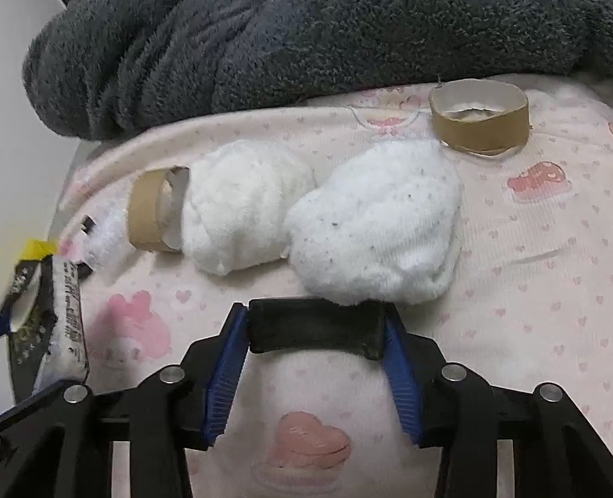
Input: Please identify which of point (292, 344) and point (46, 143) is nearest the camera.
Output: Point (292, 344) sits closer.
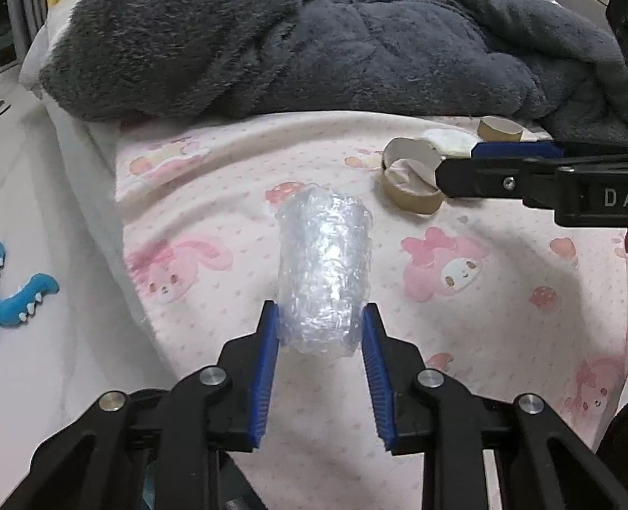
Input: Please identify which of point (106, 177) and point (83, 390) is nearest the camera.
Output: Point (106, 177) sits closer.
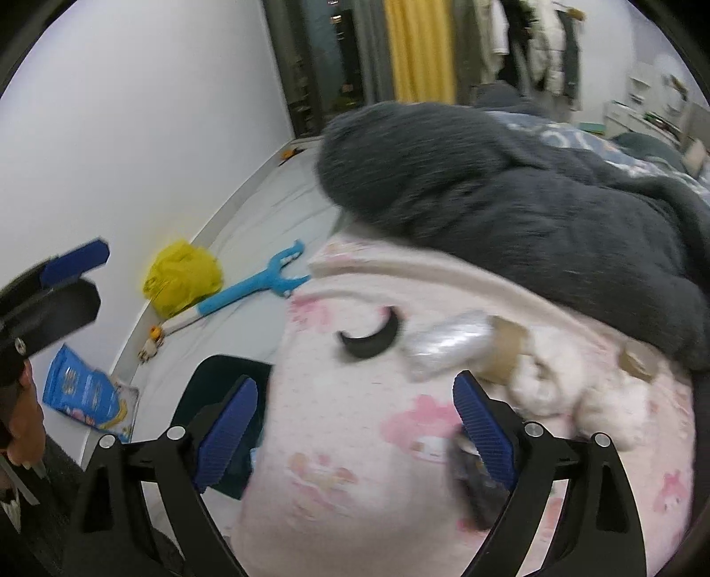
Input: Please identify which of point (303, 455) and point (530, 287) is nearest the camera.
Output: Point (303, 455) sits closer.
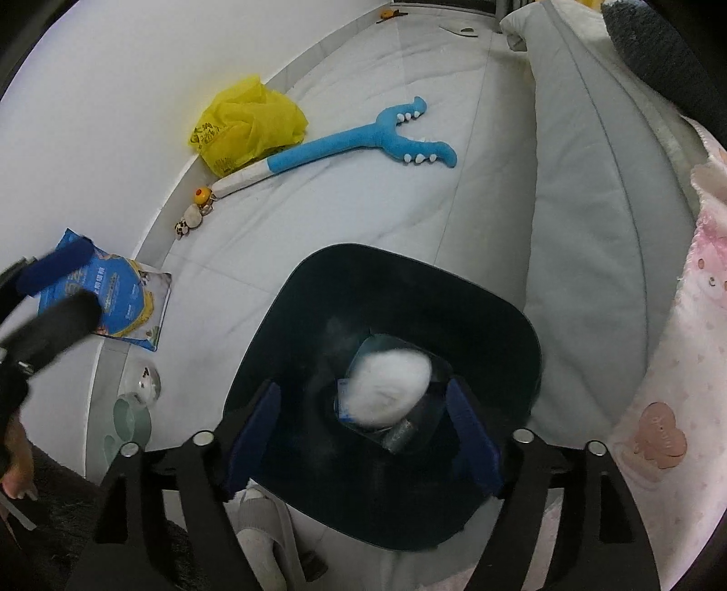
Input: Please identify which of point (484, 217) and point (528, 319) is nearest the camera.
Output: Point (528, 319) sits closer.
